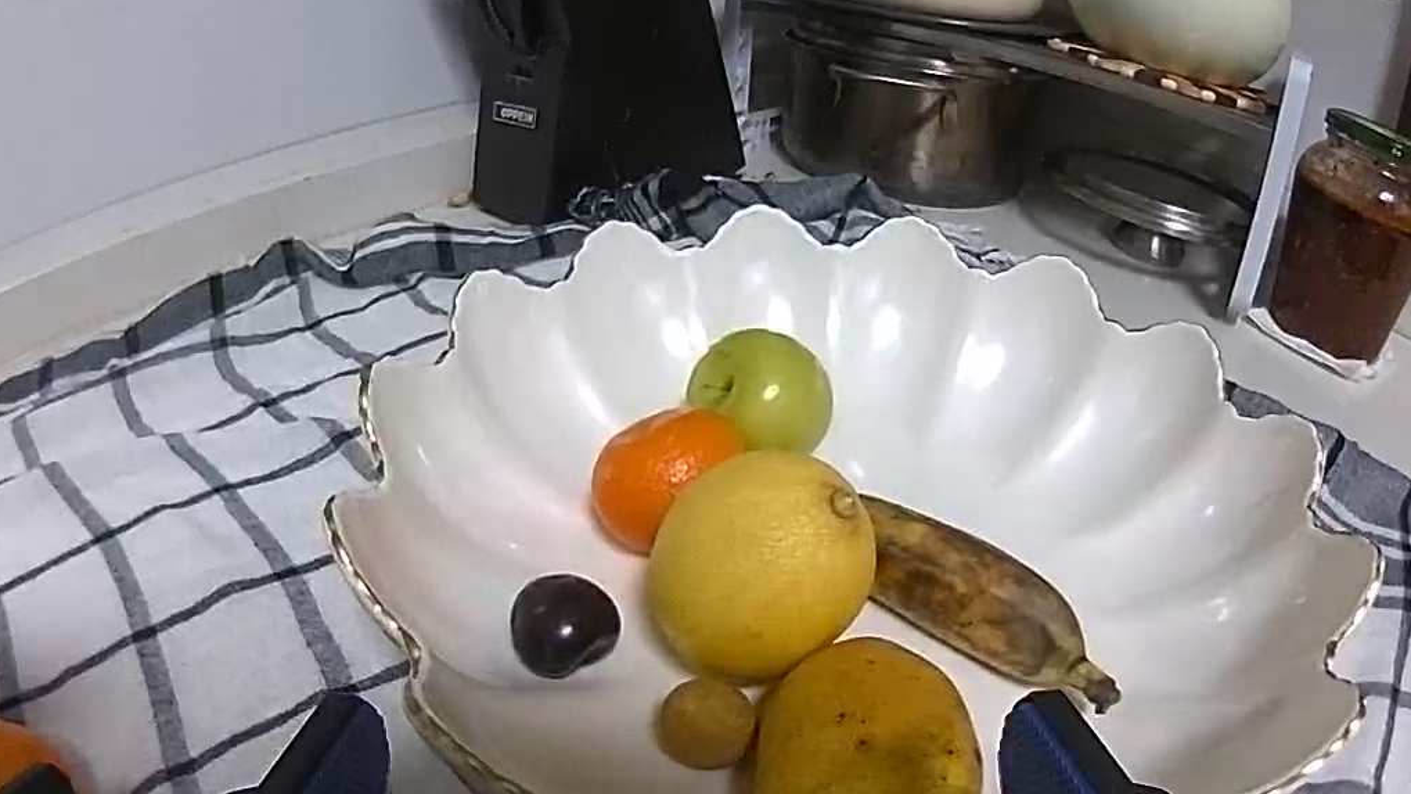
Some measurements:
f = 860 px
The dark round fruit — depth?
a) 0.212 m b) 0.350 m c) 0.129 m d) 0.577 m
a

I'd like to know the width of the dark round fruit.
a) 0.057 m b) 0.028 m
b

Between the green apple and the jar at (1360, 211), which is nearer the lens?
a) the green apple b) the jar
a

